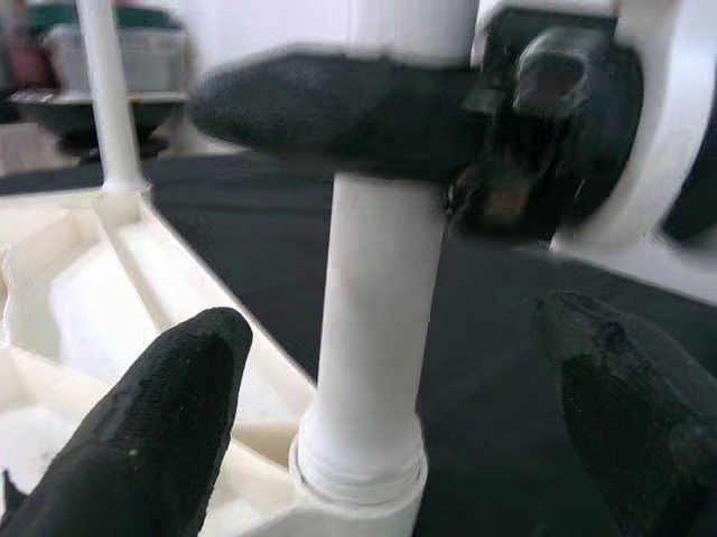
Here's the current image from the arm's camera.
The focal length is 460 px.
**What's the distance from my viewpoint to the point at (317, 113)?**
It's roughly 9.9 cm from the lens.

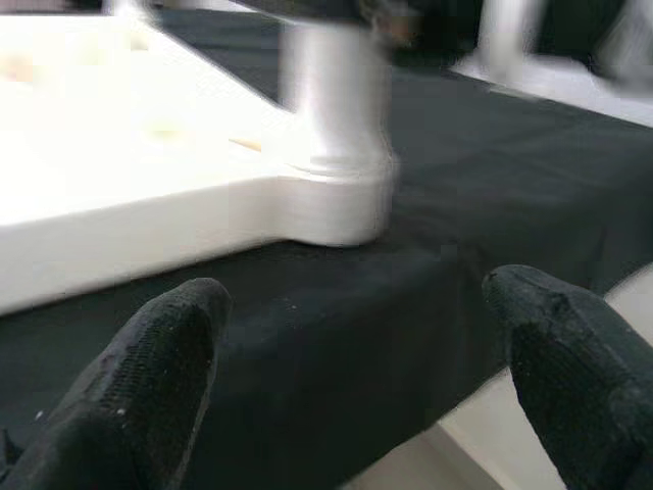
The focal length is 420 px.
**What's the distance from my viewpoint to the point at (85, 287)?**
It's roughly 16.1 cm from the lens.

